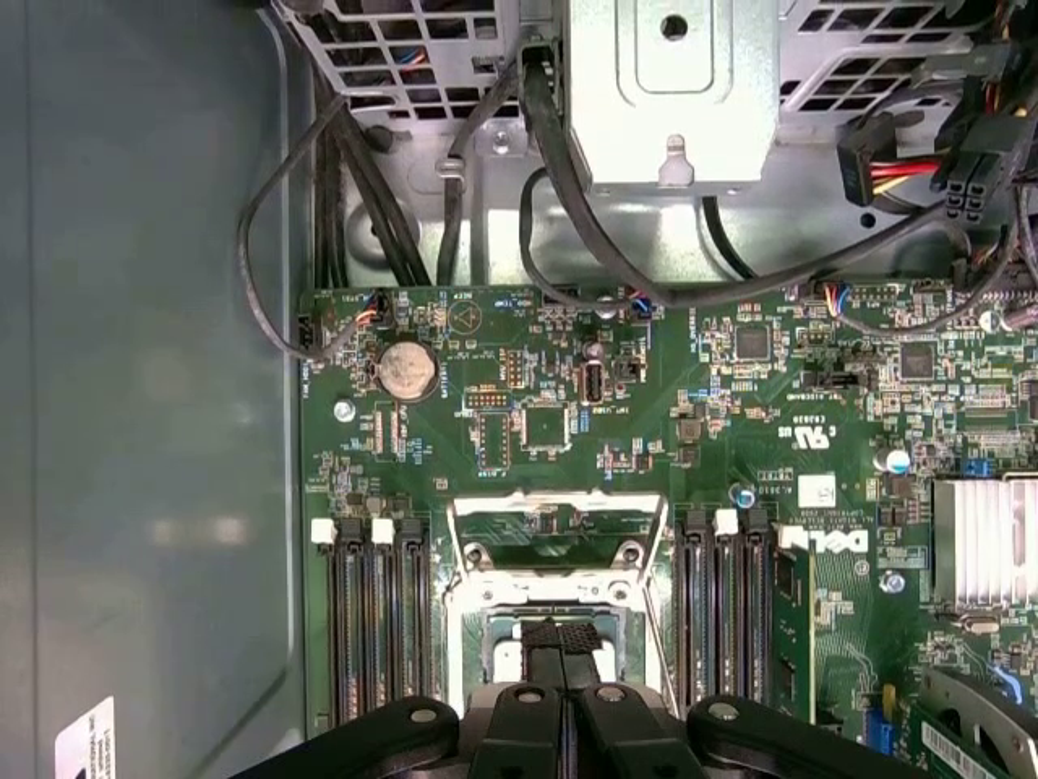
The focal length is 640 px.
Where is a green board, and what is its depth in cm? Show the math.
Position in the image: (763, 398)
Opposite edges: (304, 508), (931, 516)
Size in pixels = sqrt((931 - 304)^2 + (516 - 508)^2) = 627 px
True size: about 22.5 cm
Depth = focal length * true size / size in pixels = 640 * 22.5 / 627 = 23.0 cm
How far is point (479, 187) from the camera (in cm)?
24.4
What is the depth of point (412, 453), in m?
0.231
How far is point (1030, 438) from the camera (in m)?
0.224
